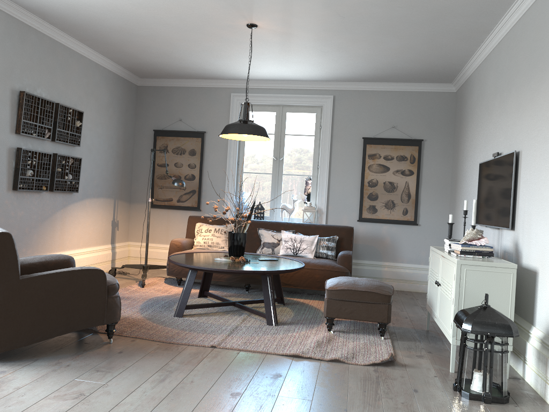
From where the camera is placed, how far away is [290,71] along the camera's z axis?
19.8 ft

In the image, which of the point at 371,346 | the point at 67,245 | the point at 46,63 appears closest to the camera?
the point at 371,346

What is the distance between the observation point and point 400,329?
4.26 m

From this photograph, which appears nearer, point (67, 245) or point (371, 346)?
point (371, 346)

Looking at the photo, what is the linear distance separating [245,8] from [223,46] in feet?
3.63

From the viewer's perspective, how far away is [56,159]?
5101 mm

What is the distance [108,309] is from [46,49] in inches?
122

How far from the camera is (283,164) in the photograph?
665 cm

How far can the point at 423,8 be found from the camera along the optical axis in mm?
3936

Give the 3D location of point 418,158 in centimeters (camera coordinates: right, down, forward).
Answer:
(190, -58, 627)

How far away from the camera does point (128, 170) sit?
688 cm

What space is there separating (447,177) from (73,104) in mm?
4716

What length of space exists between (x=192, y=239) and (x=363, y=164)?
247 centimetres

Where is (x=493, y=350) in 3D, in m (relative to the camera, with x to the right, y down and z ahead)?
(1.25, 0.85, 2.72)

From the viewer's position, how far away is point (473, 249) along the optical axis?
3.42m

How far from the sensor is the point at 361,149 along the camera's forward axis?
643 cm

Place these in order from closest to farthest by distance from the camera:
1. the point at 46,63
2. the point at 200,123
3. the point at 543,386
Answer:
the point at 543,386, the point at 46,63, the point at 200,123

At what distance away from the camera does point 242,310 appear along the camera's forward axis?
4546mm

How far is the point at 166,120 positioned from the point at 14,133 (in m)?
2.57

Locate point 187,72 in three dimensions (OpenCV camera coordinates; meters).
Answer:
(-1.17, -1.76, 6.42)

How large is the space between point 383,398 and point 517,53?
9.55 feet

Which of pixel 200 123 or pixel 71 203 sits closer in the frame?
pixel 71 203

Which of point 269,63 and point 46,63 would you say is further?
point 269,63
